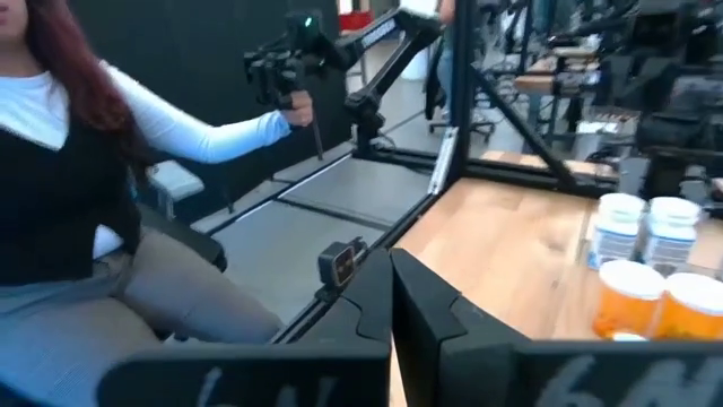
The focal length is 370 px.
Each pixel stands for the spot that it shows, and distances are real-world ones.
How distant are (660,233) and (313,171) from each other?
2.986m

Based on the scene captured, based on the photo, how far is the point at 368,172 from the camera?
123.37 inches

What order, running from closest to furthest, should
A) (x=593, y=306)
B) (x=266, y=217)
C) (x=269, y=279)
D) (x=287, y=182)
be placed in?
(x=593, y=306) < (x=269, y=279) < (x=266, y=217) < (x=287, y=182)

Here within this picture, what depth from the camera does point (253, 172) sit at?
2890 millimetres

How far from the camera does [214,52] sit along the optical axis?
7.680ft

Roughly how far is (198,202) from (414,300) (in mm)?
2657

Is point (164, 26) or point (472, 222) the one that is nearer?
point (472, 222)

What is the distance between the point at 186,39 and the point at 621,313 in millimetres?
2487

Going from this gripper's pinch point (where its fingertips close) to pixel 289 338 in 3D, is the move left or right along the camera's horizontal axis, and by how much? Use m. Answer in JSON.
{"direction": "left", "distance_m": 0.089}

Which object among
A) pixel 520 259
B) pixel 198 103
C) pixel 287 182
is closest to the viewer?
pixel 520 259

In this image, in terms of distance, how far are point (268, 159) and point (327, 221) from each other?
88.5 cm

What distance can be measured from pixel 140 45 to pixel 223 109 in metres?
0.610

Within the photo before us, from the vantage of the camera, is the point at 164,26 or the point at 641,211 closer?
the point at 641,211

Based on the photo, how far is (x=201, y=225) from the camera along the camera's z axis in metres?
2.512

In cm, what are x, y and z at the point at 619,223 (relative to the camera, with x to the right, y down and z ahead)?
(28.7, 2.0, 39.9)

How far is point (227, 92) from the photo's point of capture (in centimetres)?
248.6

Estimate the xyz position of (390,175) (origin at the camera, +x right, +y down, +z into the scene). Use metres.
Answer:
(0.266, -0.237, 3.030)

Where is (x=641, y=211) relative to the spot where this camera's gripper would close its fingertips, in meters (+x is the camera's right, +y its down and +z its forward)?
(0.292, -0.011, 0.279)

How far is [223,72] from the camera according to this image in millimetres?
2423

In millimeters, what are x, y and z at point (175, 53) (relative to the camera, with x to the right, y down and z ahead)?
(-1066, -884, 2137)

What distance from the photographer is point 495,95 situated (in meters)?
0.732

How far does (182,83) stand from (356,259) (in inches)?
85.08

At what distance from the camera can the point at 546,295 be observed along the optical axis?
452 millimetres

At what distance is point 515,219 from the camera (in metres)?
0.615

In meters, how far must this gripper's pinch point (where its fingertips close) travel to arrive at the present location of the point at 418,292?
0.029

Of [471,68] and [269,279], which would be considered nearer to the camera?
[471,68]

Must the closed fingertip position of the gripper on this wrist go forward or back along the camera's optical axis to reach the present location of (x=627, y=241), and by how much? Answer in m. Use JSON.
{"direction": "forward", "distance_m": 0.287}
